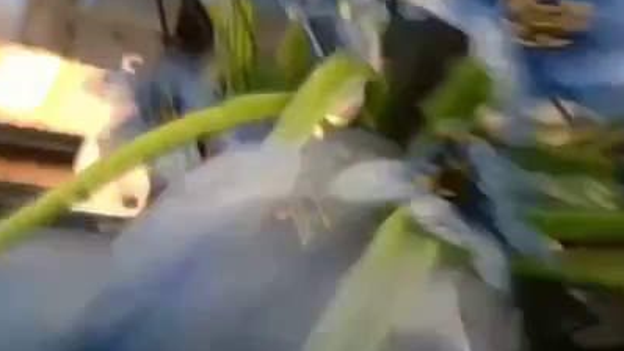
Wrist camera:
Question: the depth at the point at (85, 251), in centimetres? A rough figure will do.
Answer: Estimated at 35 cm.

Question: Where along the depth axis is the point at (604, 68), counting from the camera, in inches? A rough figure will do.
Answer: Around 3 in.

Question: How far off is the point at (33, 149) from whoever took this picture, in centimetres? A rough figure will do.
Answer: Its depth is about 37 cm.

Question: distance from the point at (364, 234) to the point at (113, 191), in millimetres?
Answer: It comes to 316 mm.

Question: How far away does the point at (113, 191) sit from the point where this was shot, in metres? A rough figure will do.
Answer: It's roughly 0.36 m from the lens.

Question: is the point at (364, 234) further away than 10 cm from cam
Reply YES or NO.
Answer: NO

